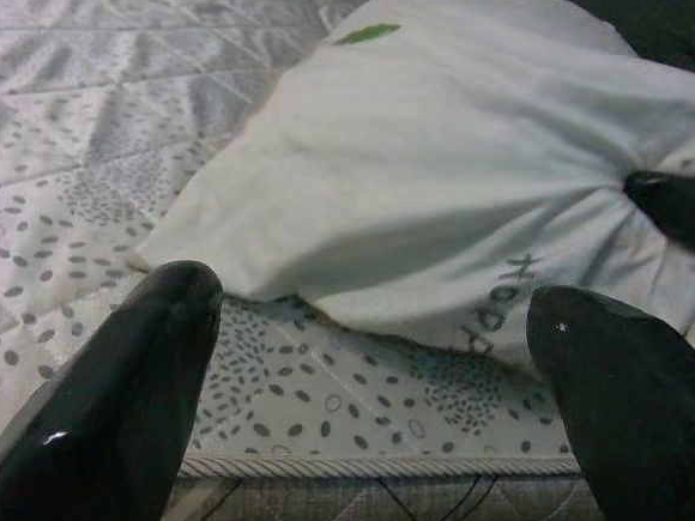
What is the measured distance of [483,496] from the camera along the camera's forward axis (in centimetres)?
25.9

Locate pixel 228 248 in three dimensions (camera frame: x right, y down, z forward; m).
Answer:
(-0.070, -0.007, 0.291)

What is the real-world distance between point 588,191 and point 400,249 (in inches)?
3.83

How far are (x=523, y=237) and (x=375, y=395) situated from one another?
0.377 ft

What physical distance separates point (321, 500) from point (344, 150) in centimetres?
17.7

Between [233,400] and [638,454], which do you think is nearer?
[638,454]

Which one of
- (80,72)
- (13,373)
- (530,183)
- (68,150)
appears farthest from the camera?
(80,72)

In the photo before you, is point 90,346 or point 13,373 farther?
point 13,373

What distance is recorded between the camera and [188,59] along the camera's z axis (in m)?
0.502

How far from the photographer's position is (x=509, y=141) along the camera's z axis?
258 millimetres

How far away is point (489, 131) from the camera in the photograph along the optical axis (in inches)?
10.26

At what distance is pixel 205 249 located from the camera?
0.967ft

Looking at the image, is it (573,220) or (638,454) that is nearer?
(638,454)

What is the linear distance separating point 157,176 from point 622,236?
292mm

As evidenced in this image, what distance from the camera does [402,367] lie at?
29.1cm

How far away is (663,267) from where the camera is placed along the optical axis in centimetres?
23.2

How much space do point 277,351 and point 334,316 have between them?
3.8 cm

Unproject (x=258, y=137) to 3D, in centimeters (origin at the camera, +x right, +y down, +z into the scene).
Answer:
(-5.3, -7.3, 29.1)

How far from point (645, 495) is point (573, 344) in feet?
0.081

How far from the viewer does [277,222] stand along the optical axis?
0.892ft

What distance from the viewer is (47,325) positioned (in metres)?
0.235

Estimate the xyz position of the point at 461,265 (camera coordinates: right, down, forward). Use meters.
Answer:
(0.056, 0.003, 0.239)

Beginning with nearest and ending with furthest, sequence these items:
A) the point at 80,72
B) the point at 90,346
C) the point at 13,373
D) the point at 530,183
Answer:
1. the point at 90,346
2. the point at 13,373
3. the point at 530,183
4. the point at 80,72
